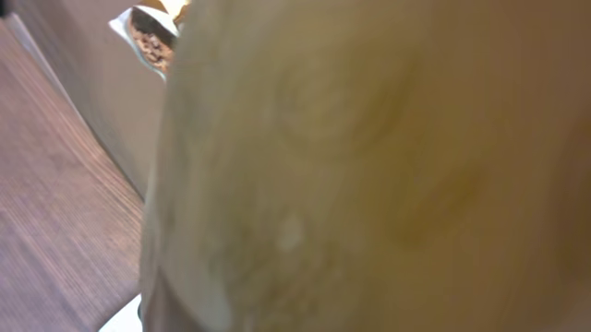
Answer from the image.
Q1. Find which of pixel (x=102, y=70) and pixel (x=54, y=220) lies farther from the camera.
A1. Pixel (x=102, y=70).

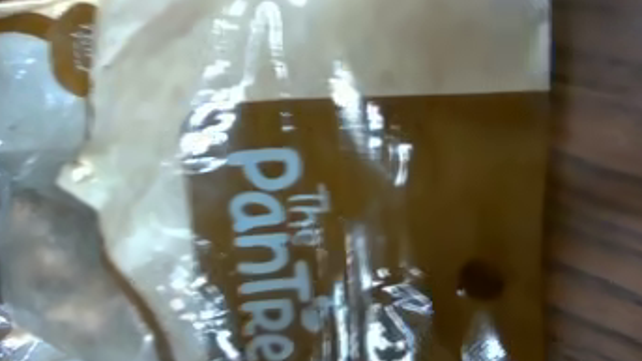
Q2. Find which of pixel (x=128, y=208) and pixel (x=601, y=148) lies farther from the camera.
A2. Pixel (x=128, y=208).

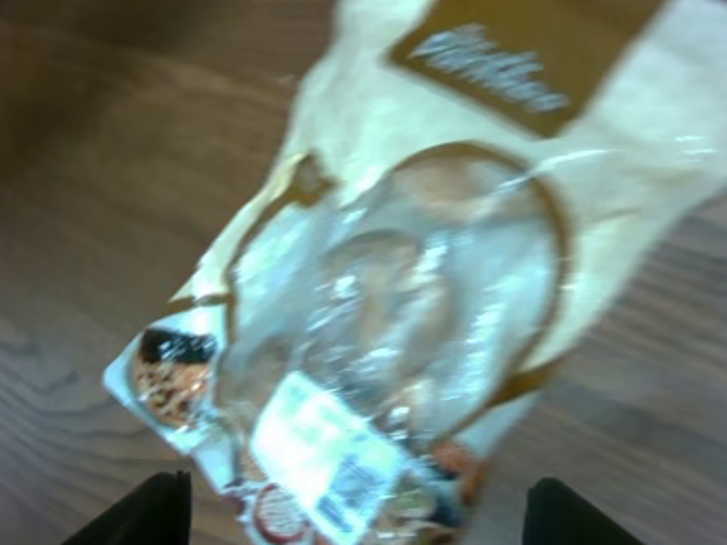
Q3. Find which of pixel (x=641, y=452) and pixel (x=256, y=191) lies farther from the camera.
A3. Pixel (x=256, y=191).

